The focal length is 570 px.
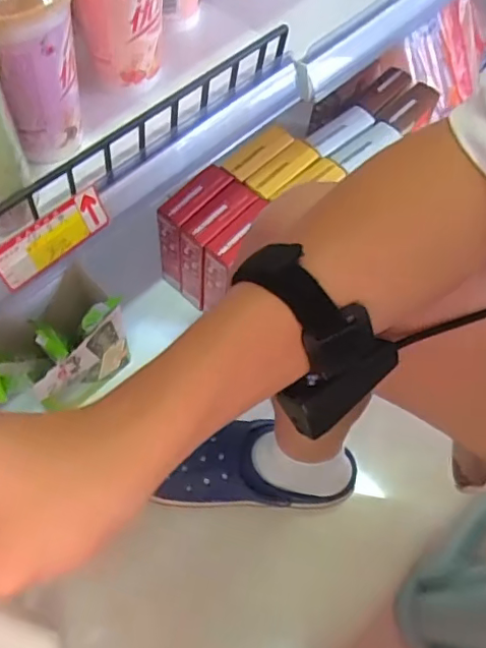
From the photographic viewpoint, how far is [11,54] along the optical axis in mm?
325

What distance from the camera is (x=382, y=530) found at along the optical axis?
87.4 centimetres

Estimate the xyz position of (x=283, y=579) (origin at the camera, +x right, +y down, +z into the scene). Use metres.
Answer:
(0.057, 0.374, 0.878)

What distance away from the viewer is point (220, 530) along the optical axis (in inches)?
34.25

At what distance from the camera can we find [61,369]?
0.590m

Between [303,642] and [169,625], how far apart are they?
19.6cm

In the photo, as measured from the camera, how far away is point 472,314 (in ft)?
1.184

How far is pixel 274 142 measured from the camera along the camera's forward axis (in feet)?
2.272

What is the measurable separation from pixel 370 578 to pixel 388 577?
0.085 feet

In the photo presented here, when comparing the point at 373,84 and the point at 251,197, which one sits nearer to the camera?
the point at 251,197

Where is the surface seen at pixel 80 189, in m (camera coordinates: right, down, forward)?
(-0.118, -0.098, 0.399)

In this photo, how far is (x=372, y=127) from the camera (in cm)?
72.4

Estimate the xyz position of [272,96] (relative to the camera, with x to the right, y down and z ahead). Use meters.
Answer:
(0.025, -0.196, 0.478)

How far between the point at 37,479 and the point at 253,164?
538 millimetres

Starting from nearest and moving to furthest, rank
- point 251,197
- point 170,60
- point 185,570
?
point 170,60, point 251,197, point 185,570

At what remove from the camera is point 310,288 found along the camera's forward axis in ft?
0.920

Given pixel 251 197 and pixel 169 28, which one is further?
pixel 251 197

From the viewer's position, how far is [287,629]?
34.28 inches

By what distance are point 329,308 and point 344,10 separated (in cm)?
47.5

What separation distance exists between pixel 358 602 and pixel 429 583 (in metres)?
0.163

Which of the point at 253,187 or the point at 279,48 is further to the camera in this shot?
the point at 253,187

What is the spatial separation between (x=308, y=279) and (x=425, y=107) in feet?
1.941

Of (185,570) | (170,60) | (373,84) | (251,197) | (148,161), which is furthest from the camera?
(185,570)
